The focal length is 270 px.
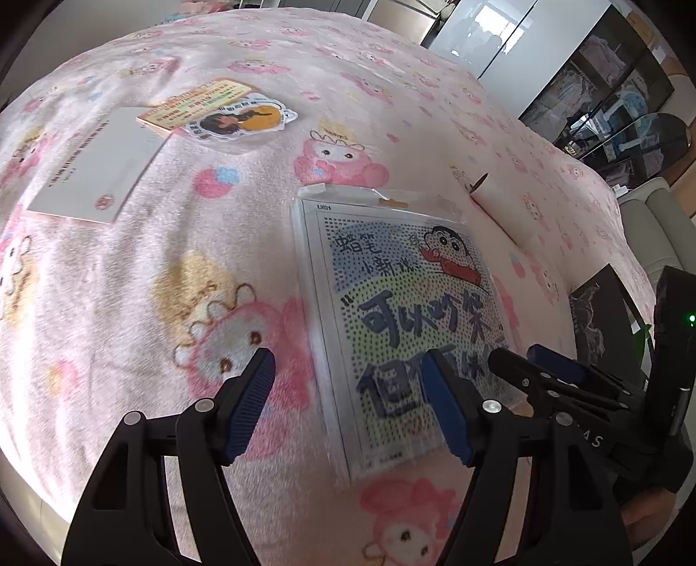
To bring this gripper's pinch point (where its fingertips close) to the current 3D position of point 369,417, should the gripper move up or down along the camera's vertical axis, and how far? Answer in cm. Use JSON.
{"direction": "down", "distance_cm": 3.4}

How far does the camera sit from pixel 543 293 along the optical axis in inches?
10.70

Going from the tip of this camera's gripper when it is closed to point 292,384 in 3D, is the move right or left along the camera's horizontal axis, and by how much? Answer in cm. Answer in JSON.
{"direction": "left", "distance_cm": 2.5}

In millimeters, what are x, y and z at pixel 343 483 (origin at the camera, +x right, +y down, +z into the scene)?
(-2, 98, 105)

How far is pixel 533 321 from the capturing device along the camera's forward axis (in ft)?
0.772

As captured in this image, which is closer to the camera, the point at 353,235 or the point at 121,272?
the point at 121,272

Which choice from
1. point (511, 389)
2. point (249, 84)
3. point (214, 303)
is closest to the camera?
point (214, 303)

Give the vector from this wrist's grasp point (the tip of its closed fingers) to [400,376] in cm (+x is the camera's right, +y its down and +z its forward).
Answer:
(3.0, 1.7, 1.1)

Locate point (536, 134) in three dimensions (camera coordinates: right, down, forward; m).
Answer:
(0.869, -0.685, 0.852)

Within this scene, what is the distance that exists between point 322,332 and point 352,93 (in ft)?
1.026

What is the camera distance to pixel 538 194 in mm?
464

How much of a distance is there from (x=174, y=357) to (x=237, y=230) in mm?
78

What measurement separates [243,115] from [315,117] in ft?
0.241

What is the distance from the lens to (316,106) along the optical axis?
23.9cm

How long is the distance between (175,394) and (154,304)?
4.4 cm

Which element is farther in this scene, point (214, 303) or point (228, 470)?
point (214, 303)

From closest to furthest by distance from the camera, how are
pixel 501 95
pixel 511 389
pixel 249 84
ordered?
pixel 511 389 → pixel 249 84 → pixel 501 95

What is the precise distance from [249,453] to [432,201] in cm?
24.6

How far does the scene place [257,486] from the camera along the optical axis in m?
0.089

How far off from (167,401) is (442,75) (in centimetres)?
95.9

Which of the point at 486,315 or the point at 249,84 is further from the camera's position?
the point at 249,84

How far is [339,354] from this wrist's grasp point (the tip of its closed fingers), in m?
0.006

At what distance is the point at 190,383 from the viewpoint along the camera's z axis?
9.9 centimetres

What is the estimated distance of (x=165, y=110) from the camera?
157 millimetres

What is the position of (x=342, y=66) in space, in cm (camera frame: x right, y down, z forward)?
(-0.7, -36.4, 34.0)

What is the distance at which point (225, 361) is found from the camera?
11.0 cm

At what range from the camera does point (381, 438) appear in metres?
0.122
